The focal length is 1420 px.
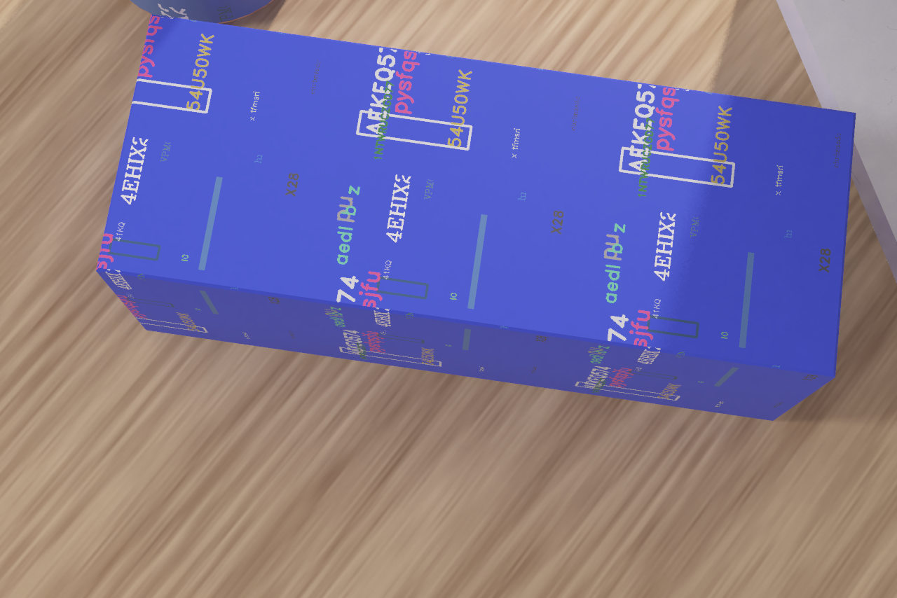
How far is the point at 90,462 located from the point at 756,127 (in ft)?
0.744

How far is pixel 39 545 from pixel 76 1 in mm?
183

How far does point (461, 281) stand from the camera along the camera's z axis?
38.6cm

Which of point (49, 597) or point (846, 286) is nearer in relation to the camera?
point (49, 597)

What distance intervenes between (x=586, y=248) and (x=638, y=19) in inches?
5.09

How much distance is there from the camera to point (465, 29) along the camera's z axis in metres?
0.484

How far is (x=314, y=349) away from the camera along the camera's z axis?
0.447 meters

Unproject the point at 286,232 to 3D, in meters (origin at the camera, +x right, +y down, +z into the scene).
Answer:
(-0.044, -0.018, 0.389)

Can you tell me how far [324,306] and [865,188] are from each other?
190mm

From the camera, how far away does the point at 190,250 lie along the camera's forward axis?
0.388 metres

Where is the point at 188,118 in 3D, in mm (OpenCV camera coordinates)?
(-72, -50, 397)

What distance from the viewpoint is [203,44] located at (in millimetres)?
403

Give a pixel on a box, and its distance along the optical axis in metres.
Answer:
[481, 218], 0.391 metres

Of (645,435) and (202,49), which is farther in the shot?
(645,435)

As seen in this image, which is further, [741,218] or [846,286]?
[846,286]

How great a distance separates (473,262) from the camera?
38.8cm

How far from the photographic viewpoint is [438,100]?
399mm

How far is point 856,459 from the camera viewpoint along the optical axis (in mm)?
449
